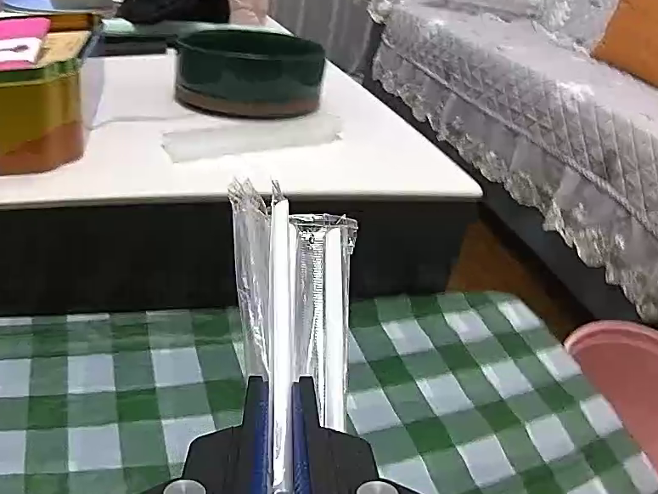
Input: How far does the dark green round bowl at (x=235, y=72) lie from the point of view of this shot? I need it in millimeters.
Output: I'd estimate 420 mm.
